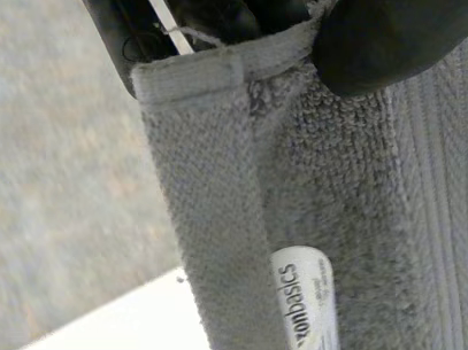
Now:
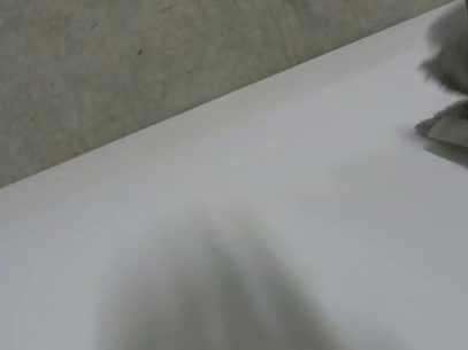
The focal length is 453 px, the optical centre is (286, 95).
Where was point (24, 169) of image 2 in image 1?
[95, 301]
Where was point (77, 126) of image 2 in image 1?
[143, 257]
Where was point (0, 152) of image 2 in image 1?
[75, 286]
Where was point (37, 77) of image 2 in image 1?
[108, 214]
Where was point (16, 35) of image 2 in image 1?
[92, 178]
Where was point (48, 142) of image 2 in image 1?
[117, 274]
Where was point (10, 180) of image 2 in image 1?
[83, 313]
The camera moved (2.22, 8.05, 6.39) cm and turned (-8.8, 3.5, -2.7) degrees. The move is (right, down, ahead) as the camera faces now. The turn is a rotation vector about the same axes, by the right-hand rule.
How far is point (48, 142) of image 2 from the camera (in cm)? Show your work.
In image 1: (117, 274)
Lens distortion: small
Without the rotation = (117, 274) rotated by (8.8, -3.5, 2.7) degrees = (87, 193)
Parallax in y = 193 - 142 = 51 px
Pixels from centre = 193 - 95 = 98 px
Depth = (focal length × move down - pixels from centre × move ahead) / parallax = (453 × 8.05 - 98 × 6.39) / 51 = (3646.65 - 626.22) / 51 = 3020.43 / 51 = 59.2 cm
